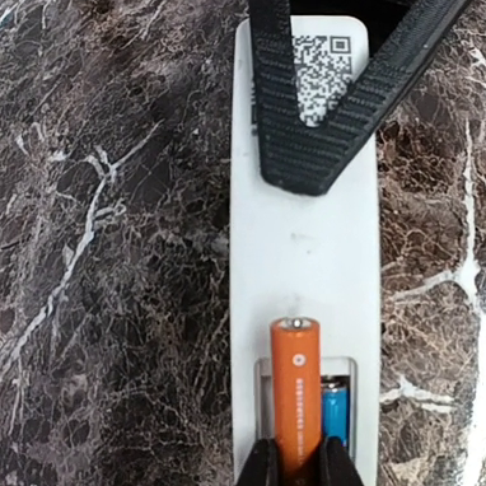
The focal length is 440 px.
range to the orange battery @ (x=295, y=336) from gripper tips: 35 millimetres
